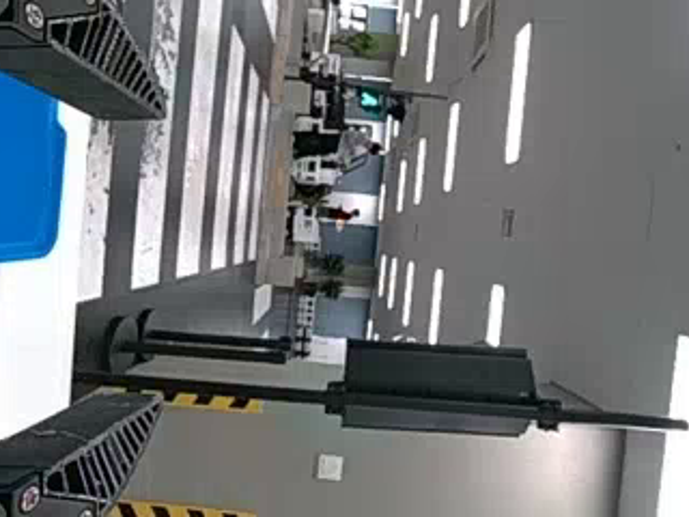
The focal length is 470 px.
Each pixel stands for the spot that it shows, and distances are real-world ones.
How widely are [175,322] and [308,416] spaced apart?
1383 millimetres

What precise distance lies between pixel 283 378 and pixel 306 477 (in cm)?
51.1

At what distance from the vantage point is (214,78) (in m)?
3.604

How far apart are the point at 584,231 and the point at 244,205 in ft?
11.308

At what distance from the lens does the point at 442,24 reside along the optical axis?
7591 millimetres

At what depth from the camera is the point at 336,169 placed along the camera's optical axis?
9.124 meters

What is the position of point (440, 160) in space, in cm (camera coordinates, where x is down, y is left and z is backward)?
(-148.6, -144.7, -706.6)

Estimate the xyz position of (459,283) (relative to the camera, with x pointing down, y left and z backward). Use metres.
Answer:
(0.293, -1.365, -5.558)

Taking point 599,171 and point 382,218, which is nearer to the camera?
point 599,171

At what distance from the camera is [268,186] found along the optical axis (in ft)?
21.889

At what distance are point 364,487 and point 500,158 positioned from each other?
3.389 metres

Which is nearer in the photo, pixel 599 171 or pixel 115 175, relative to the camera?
pixel 115 175

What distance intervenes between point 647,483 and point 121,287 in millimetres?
2733

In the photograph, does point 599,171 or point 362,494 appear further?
point 599,171

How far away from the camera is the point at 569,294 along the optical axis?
3.085 m

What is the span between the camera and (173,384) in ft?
5.387

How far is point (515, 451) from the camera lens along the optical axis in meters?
2.381

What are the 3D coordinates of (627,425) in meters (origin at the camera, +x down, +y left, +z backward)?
(0.580, -0.982, -1.622)

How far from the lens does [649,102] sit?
2.463 metres

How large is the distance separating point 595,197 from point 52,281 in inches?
119.68

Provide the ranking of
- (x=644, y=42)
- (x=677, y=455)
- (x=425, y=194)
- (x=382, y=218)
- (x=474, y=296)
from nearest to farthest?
(x=677, y=455) → (x=644, y=42) → (x=474, y=296) → (x=425, y=194) → (x=382, y=218)

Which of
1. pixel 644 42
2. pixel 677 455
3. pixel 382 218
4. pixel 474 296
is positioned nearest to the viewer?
pixel 677 455

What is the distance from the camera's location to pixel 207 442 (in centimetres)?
232.4
